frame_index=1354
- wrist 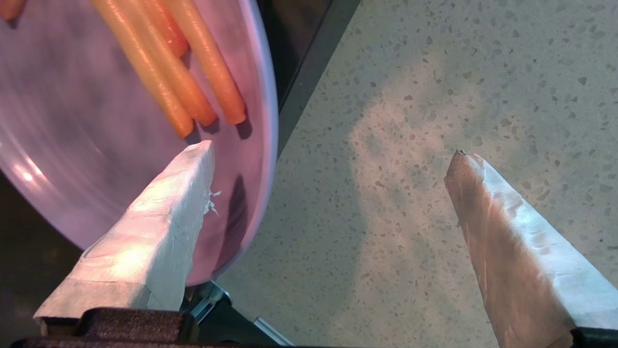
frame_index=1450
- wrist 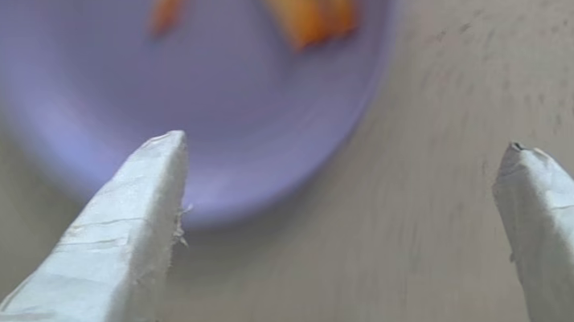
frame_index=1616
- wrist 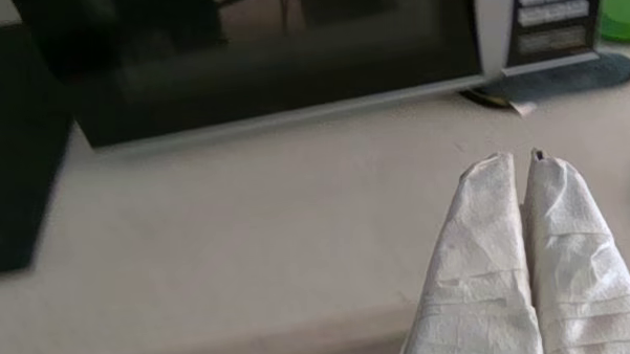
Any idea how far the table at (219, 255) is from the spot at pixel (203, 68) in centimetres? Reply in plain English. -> I'd say 15.7 centimetres.
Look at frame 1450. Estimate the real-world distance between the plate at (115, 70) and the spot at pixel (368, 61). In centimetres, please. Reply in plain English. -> approx 13.7 centimetres
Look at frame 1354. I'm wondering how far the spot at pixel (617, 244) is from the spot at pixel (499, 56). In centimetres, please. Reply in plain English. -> approx 10.8 centimetres
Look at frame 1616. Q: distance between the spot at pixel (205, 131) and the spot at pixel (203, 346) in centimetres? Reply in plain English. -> Roughly 20.6 centimetres in a straight line.
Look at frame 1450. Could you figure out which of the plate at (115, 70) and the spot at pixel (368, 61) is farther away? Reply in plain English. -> My answer is the plate at (115, 70).
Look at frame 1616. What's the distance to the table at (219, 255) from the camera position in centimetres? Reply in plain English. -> 58.1 centimetres from the camera.
